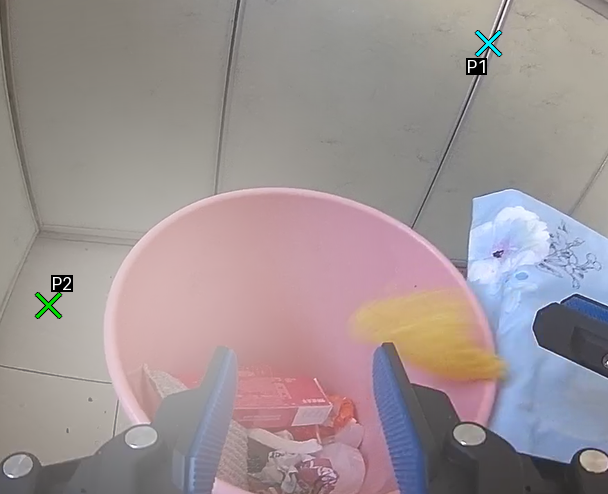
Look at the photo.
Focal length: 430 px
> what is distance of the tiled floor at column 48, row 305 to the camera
~69.2 centimeters
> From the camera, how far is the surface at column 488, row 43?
~58.2 centimeters
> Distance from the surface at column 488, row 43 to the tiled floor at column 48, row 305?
~89.5 centimeters
